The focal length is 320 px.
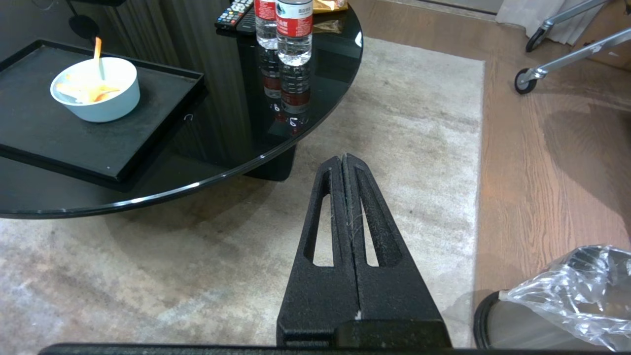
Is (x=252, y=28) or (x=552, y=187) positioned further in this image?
(x=552, y=187)

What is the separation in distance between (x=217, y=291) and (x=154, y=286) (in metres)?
0.15

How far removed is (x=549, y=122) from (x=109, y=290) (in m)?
1.59

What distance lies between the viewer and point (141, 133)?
0.48 meters

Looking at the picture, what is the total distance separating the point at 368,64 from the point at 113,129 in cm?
122.1

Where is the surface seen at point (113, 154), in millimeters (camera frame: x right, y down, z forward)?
(-288, -36, 450)

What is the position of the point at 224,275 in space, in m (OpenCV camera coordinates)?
(-0.227, 0.237, 0.786)

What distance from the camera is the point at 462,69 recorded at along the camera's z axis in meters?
1.47

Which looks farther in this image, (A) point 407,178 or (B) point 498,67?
(B) point 498,67

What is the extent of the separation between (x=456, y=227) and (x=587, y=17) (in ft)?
4.41

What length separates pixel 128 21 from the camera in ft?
2.29

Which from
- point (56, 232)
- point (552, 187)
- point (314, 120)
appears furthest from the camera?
point (552, 187)

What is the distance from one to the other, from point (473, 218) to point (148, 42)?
3.148ft

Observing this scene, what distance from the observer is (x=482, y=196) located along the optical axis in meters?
1.01

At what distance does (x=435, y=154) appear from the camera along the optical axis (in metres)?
1.13

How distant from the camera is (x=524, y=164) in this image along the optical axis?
1.11m

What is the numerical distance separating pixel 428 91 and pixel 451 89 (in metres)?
0.11

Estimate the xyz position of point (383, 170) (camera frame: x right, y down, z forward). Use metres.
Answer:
(0.230, -0.030, 1.070)

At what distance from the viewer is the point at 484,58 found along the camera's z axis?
1513mm

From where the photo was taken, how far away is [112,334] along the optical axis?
27.28 inches

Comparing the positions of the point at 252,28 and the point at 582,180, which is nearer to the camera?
the point at 252,28

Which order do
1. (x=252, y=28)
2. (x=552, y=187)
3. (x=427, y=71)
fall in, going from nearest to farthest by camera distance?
(x=252, y=28) → (x=552, y=187) → (x=427, y=71)

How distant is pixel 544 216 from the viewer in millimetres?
970
